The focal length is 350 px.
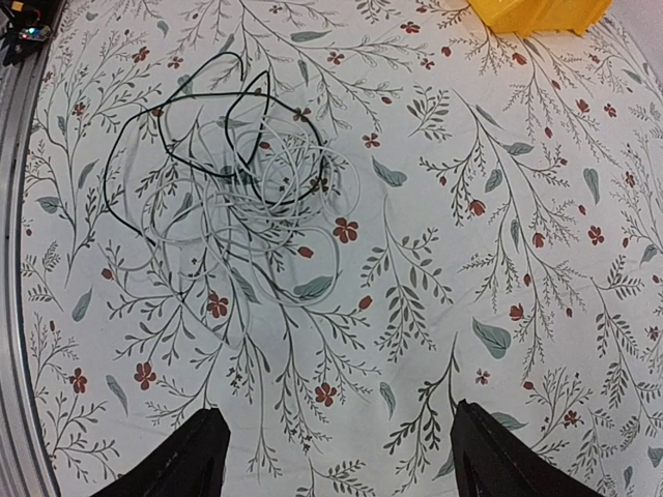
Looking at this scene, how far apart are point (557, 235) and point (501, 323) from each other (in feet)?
0.27

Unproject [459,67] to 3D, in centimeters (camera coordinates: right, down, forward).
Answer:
(10.6, -15.0, 25.8)

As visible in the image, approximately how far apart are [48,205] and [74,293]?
0.09 meters

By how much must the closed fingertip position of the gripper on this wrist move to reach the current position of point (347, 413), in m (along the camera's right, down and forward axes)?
(0.008, 0.051, 0.109)

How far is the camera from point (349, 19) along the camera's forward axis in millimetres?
270

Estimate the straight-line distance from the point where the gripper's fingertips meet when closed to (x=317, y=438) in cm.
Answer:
12.5

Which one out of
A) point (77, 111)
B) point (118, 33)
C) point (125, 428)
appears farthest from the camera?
point (118, 33)

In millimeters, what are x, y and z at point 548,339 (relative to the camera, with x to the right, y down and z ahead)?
(151, 65, 211)

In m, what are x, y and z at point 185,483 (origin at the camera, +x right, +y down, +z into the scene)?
(-0.036, 0.058, 0.068)

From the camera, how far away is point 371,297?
0.715 ft

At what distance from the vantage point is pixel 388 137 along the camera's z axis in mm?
242

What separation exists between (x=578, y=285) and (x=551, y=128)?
0.429 feet

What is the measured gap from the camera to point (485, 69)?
0.849 ft

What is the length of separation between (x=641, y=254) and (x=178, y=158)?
37.5 centimetres

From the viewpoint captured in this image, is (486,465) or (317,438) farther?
(317,438)

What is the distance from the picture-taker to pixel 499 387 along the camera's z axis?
20.4cm

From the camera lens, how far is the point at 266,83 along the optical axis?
0.830ft

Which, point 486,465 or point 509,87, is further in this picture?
point 509,87

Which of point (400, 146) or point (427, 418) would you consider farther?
point (400, 146)

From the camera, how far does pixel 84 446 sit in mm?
191

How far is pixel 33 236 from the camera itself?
0.742 ft

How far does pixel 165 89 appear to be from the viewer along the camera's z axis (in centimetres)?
25.4

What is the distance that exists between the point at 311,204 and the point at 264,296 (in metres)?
0.07

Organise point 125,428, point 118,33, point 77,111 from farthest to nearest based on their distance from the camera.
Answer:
1. point 118,33
2. point 77,111
3. point 125,428

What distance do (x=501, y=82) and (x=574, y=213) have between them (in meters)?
0.12

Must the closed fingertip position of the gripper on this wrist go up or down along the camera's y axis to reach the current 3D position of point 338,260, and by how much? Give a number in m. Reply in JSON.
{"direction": "up", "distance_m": 0.043}

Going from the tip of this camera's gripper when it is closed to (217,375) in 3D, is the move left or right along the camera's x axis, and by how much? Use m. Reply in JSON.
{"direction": "left", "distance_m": 0.075}
